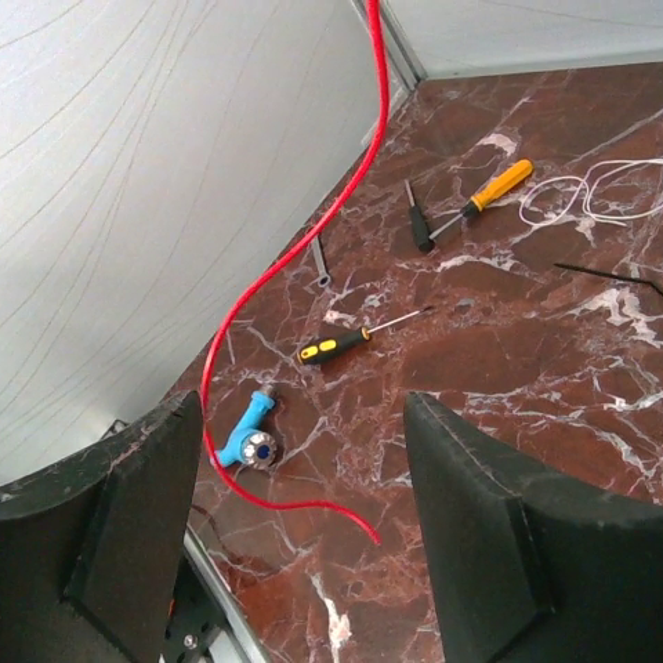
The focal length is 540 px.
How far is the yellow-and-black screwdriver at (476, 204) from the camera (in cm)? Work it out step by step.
Actual size ≈ 13.2 cm
Edges: (431, 239), (531, 162)
Size in the image = √((531 - 431)² + (239 - 162)²) = 126 px
Depth = focal length · actual size / size in the image = 540 · 13.2 / 126 = 56.6 cm
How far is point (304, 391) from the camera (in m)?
0.609
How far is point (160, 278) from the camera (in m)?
0.784
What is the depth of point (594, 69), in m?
0.620
